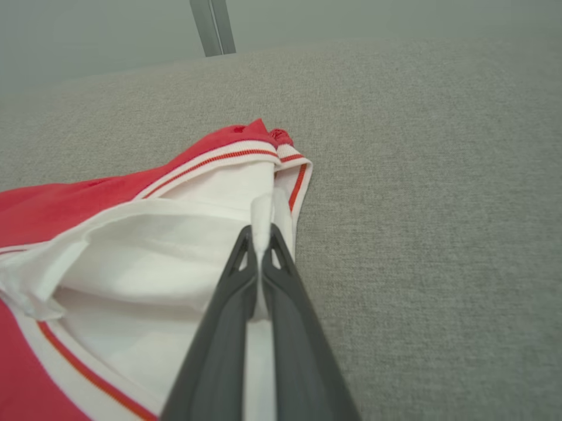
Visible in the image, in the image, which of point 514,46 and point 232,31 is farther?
point 232,31

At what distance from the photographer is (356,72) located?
26.1 centimetres

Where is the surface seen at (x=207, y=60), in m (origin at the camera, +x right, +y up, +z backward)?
(-0.089, 0.182, -0.342)

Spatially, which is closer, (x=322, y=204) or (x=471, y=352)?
(x=471, y=352)

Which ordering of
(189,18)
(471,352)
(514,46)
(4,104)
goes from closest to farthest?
(471,352), (514,46), (4,104), (189,18)

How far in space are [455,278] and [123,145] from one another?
0.238 m

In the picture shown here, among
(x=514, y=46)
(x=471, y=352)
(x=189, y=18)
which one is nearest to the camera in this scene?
(x=471, y=352)

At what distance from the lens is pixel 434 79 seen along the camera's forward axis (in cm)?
24.0

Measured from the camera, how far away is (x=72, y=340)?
11.7 centimetres

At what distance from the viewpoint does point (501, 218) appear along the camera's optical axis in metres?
0.153

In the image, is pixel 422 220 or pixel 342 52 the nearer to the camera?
pixel 422 220

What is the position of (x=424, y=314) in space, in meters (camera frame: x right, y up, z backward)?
(0.060, -0.044, -0.128)

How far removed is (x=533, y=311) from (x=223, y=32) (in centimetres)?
70.2

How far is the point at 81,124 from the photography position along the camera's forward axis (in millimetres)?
258

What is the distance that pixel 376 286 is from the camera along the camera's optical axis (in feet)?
0.448

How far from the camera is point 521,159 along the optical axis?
0.579ft

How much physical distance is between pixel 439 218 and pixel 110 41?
78.3 centimetres

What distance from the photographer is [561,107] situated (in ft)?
0.670

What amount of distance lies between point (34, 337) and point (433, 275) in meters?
0.183

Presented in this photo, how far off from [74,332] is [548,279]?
0.694 ft

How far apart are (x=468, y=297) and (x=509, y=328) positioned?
1.7 cm

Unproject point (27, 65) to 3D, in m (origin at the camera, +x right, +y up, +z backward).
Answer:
(-0.660, 0.382, -0.667)

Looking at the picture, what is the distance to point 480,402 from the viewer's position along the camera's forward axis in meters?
0.109
